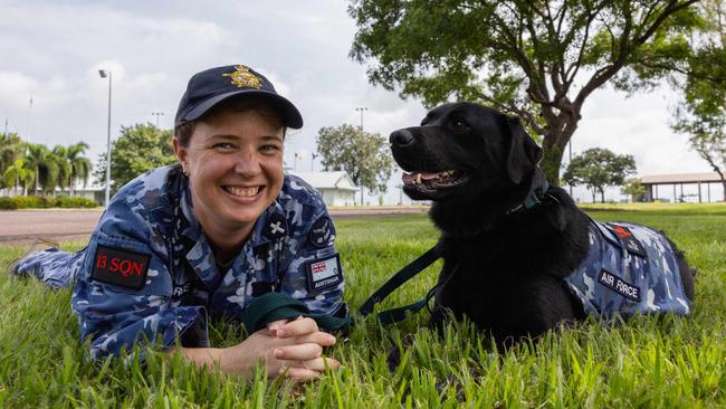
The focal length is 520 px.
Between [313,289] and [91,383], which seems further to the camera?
[313,289]

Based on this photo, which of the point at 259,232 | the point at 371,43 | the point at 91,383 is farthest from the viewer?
the point at 371,43

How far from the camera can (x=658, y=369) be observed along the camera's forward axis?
1.57 meters

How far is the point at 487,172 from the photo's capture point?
2.42 metres

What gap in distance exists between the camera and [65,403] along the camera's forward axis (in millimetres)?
1456

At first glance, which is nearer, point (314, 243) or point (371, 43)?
point (314, 243)

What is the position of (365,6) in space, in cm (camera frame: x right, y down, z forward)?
(10, -695, 1831)

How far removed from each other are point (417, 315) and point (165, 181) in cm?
139

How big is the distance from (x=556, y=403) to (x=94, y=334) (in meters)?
1.62

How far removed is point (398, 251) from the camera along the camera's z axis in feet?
18.3

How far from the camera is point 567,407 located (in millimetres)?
1425

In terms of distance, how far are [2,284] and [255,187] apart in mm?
2498

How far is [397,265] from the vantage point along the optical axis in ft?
15.3

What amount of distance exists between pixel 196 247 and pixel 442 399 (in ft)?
4.13

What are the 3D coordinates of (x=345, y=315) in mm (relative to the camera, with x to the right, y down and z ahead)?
(-87, 556, 2615)

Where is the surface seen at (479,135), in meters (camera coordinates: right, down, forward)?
(0.56, -0.33, 2.49)

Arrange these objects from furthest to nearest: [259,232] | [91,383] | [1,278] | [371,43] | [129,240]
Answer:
[371,43]
[1,278]
[259,232]
[129,240]
[91,383]

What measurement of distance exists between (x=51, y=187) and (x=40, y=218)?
48.3 metres

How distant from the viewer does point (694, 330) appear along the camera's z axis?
2340 millimetres

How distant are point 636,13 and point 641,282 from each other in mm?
17358

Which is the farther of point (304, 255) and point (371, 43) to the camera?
point (371, 43)

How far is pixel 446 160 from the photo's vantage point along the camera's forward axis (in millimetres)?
2453

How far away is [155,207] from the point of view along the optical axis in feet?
7.18
